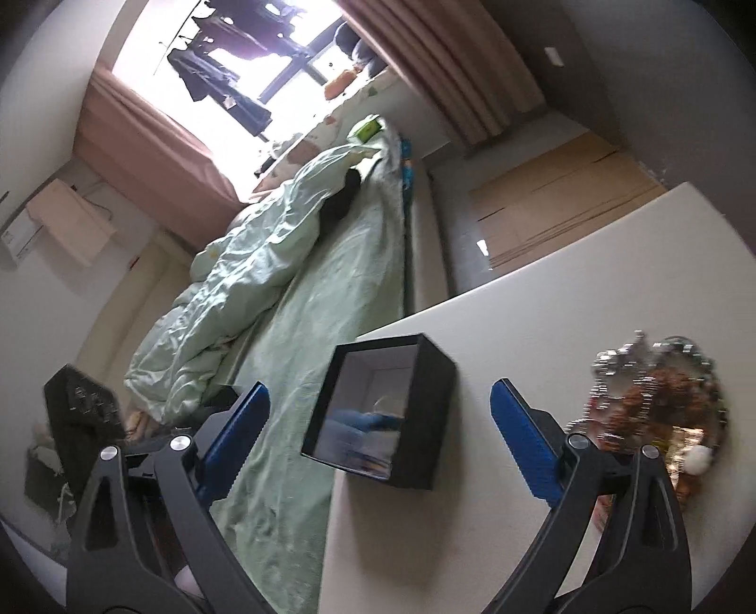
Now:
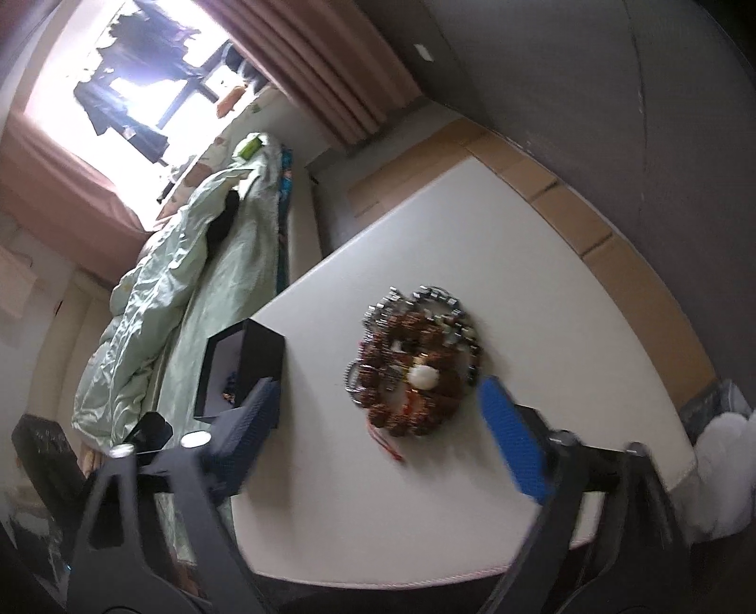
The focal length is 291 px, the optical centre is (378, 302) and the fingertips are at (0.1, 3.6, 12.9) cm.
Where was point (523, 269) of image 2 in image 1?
out of view
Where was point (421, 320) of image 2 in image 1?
[686, 383]
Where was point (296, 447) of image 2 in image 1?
[463, 523]
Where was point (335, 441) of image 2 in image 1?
[531, 525]
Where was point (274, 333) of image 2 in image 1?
[444, 356]
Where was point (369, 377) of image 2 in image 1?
[613, 451]
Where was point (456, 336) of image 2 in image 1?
[713, 408]
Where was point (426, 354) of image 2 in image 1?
[697, 431]
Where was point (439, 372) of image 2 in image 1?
[711, 455]
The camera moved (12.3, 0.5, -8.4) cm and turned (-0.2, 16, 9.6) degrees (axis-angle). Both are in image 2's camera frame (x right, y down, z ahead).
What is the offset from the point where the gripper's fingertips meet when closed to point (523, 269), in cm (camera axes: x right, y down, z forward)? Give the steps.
Match in image 1: out of view, so can't triangulate
Estimated depth ≈ 20.8 cm
Right of the camera ≈ 11.5 cm
Down from the camera ≈ -2.6 cm
From the fingertips = (right, down, depth) - fingertips = (11.5, -2.6, 20.8) - (0.1, 3.6, 12.9) = (11.4, -6.2, 7.9) cm
Would closing now pinch that exact spot? no
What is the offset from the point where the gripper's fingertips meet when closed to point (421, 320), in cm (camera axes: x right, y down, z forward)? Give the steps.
Match in image 1: (686, 383)
Lens distortion: too large to triangulate
Estimated depth ≈ 22.1 cm
Right of the camera = (x - centre x) * depth / focal length = (421 - 378) * 22.1 / 291 = 3.3 cm
Down from the camera = (y - centre y) * depth / focal length = (320 - 302) * 22.1 / 291 = 1.4 cm
From the fingertips = (right, down, depth) - fingertips = (3.3, 1.4, 22.1) - (0.1, 3.6, 12.9) = (3.2, -2.2, 9.2) cm
Would closing now pinch that exact spot? no
